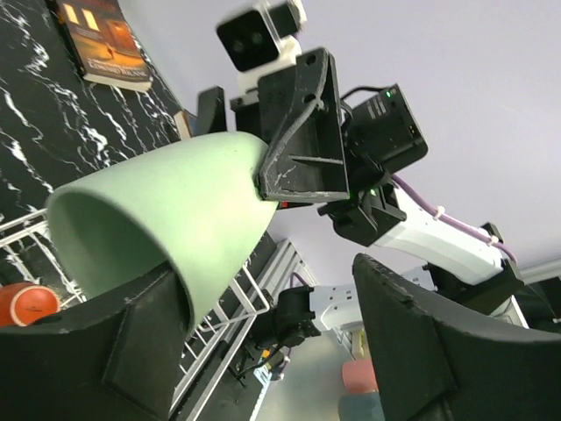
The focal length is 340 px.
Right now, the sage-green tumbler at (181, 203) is 4.7 centimetres from the gripper tips.
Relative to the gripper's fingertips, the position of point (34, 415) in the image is lower.
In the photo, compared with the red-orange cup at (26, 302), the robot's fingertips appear higher.
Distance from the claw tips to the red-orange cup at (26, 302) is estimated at 25.9 centimetres.
